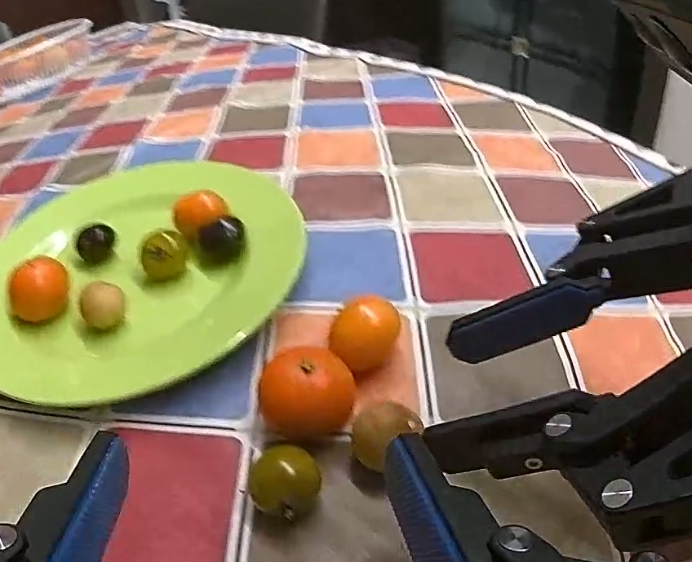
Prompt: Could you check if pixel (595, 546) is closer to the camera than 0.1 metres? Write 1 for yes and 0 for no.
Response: 0

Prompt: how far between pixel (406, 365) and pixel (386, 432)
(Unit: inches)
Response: About 2.2 inches.

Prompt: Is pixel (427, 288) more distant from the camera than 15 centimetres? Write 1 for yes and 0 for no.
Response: 1

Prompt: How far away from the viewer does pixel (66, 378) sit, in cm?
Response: 21.1 centimetres.

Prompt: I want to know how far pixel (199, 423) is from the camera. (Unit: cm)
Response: About 21.2 centimetres.

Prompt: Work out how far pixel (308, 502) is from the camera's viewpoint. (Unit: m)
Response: Approximately 0.171 metres.

